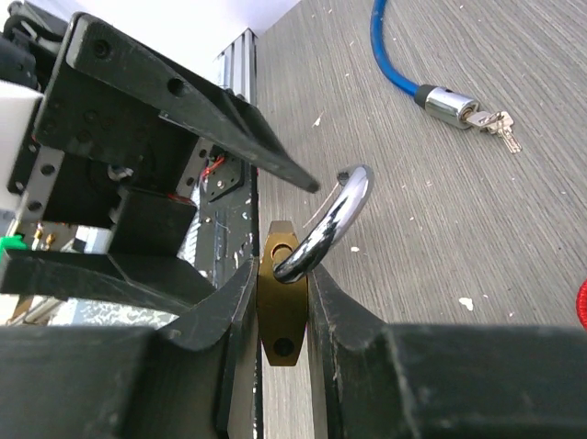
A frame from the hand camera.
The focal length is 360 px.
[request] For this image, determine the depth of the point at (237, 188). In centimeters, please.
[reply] Approximately 48.9 cm.
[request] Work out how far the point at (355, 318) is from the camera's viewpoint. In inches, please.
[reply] The camera is 3.4 in from the point at (355, 318).
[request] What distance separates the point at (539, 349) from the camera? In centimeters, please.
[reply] 3.3 cm, roughly.
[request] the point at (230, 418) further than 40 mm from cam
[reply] yes
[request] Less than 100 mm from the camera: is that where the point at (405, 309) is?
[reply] no
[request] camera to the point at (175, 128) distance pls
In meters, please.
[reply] Maybe 0.210 m.
